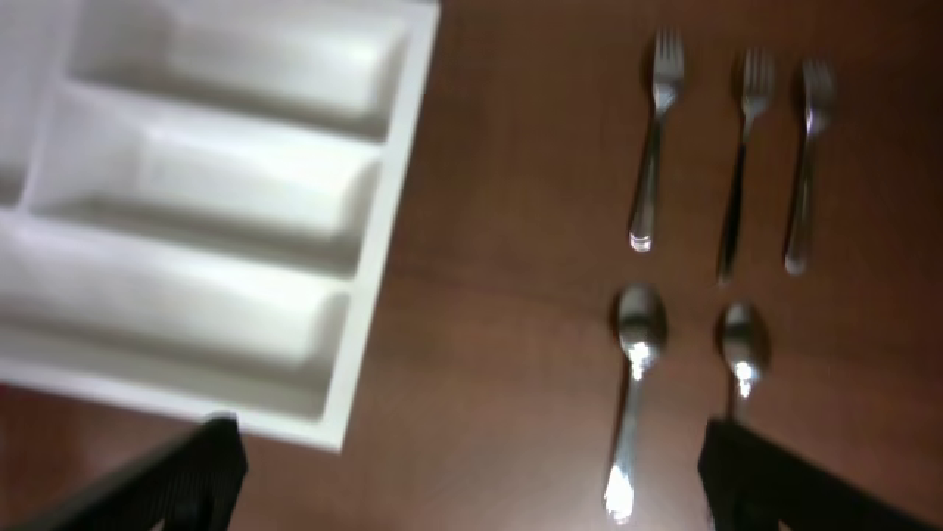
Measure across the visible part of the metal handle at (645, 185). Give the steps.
Physical size: about 11.5 cm
Endpoints: (639, 251), (653, 118)
Size in pixels = sqrt((653 - 639)^2 + (251 - 118)^2) = 134 px
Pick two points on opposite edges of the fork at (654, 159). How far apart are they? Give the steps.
Physical size: about 19.4 cm
Endpoints: (642, 250), (673, 31)
Size in pixels = sqrt((673 - 642)^2 + (250 - 31)^2) = 221 px
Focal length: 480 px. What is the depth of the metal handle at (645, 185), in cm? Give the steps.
Distance = focal length * physical size / size in pixels = 480 * 11.5 / 134 = 41.2 cm
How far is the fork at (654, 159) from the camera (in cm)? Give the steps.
Distance = focal length * physical size / size in pixels = 480 * 19.4 / 221 = 42.1 cm
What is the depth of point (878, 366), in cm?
40.1
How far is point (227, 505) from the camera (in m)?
0.090
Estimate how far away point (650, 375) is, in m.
0.393
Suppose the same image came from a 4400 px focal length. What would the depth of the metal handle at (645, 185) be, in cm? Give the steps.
Distance = focal length * physical size / size in pixels = 4400 * 11.5 / 134 = 377.6 cm
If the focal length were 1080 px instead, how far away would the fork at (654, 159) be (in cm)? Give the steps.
Distance = focal length * physical size / size in pixels = 1080 * 19.4 / 221 = 94.8 cm
